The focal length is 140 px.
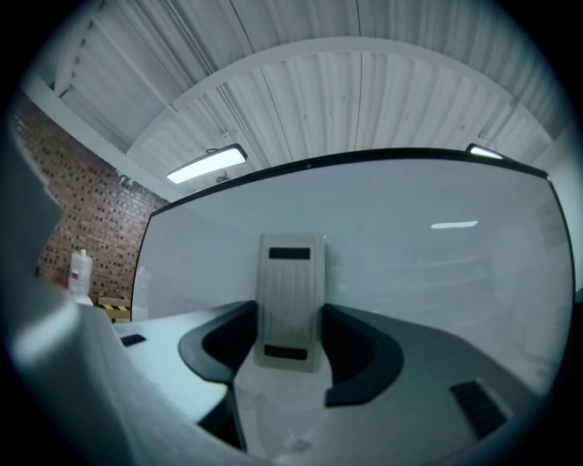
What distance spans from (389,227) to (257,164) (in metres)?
1.98

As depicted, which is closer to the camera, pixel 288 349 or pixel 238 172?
pixel 288 349

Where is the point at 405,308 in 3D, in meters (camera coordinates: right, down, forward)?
(0.110, 0.075, 0.094)

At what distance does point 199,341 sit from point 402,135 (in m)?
1.95

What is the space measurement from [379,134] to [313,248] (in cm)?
175.1

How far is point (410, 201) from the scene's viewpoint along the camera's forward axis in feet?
0.40

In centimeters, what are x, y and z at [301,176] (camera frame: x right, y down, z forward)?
(2.0, -7.8, 19.2)

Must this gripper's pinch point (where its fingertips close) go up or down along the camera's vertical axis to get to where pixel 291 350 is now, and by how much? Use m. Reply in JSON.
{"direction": "down", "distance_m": 0.039}

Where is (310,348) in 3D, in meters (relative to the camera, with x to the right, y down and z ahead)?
(0.016, 0.087, 0.081)

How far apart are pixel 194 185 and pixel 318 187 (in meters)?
2.95

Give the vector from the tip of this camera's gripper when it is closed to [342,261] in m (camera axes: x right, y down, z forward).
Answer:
(0.063, -0.020, 0.028)

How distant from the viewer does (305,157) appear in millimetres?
1637

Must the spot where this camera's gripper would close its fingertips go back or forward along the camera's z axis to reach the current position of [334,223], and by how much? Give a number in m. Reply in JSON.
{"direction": "forward", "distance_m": 0.045}

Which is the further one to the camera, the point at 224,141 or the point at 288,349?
the point at 224,141

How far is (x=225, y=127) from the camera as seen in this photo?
4.068ft

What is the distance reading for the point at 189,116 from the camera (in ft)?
3.43

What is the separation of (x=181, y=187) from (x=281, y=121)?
2.32 m

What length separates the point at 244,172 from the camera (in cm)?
196.5

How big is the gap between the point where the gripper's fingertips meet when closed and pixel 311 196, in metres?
0.12

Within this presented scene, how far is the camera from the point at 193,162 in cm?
120.4

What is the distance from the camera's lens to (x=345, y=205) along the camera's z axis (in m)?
0.15

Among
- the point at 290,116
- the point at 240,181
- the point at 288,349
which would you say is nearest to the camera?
the point at 288,349

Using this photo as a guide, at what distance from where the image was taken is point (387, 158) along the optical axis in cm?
14.7

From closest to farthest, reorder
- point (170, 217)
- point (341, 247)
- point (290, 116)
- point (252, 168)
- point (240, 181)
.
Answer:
1. point (341, 247)
2. point (240, 181)
3. point (170, 217)
4. point (290, 116)
5. point (252, 168)

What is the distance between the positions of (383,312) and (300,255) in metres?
0.10

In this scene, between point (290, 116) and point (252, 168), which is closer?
point (290, 116)

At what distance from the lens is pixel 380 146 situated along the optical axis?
1.29m
